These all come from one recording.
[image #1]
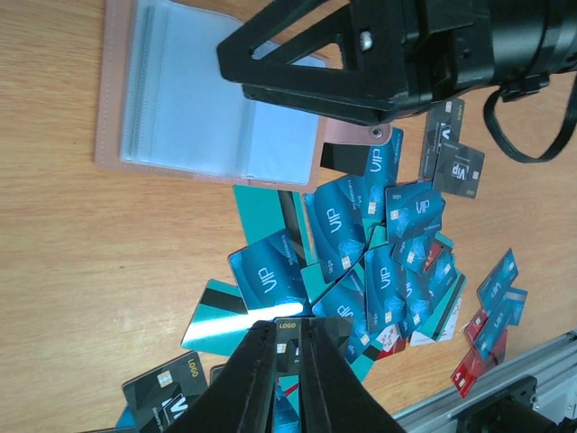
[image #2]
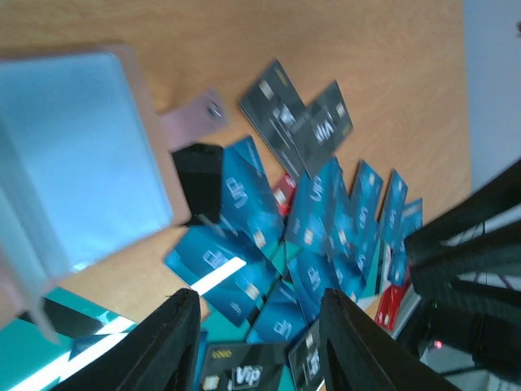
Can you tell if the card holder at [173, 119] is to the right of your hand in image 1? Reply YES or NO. NO.
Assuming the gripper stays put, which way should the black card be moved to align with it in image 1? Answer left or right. Right.
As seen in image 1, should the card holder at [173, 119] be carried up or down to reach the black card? Down.
